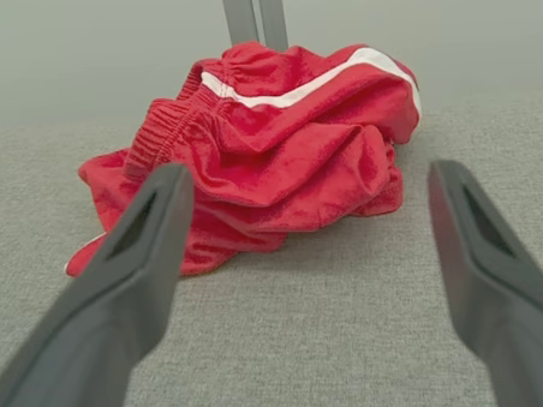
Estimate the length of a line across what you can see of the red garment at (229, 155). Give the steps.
True span ≈ 19.5 cm
Endpoints: (94, 200), (417, 94)
Apparent span = √((417 - 94)² + (200 - 94)²) = 340 px
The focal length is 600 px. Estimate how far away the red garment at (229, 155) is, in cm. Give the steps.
Distance from the camera = focal length · true span / apparent span = 600 · 19.5 / 340 = 34.4 cm
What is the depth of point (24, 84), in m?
0.891
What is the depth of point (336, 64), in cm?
37.7
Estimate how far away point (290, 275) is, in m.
0.308
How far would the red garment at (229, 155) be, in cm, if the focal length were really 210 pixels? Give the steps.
Distance from the camera = focal length · true span / apparent span = 210 · 19.5 / 340 = 12.0 cm
